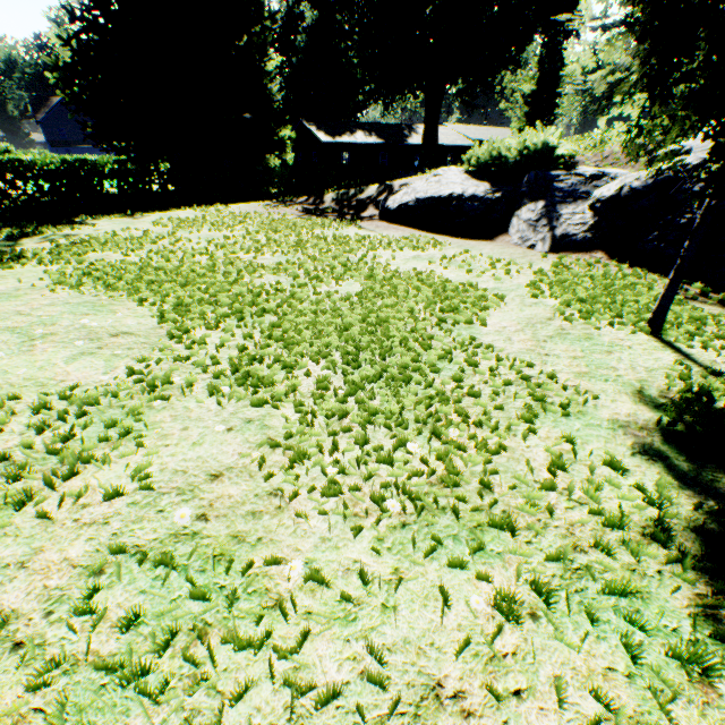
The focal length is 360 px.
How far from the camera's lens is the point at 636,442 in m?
2.51

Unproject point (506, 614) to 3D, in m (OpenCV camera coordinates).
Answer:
(0.61, 1.07, 1.53)

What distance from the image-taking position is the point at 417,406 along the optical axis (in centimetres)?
276

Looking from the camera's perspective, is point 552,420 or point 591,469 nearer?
point 591,469

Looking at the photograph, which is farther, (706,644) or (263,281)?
(263,281)

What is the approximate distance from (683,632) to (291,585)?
1666mm

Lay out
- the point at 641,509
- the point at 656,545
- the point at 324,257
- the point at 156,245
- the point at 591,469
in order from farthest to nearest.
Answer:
the point at 156,245
the point at 324,257
the point at 591,469
the point at 641,509
the point at 656,545

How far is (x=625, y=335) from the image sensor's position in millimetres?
3992

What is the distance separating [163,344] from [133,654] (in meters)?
2.88

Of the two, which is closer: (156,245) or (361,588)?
(361,588)

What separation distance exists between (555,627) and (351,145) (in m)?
46.3

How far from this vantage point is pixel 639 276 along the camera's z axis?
5.80m

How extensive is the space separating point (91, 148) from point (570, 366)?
94.1 metres

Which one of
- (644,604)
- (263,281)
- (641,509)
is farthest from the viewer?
(263,281)

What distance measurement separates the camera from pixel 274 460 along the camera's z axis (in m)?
2.32

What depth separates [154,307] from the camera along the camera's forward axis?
4.54m

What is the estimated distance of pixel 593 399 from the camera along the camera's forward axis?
2.94 meters

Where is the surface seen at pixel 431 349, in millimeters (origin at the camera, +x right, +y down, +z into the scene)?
(689, -131, 3643)

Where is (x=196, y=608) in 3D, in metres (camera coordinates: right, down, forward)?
(-0.70, 1.04, 1.54)

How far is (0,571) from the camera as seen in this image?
163 centimetres

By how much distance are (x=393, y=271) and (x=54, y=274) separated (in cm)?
520

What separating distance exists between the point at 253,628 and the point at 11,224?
11338 mm

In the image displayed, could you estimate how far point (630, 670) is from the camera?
1397 mm
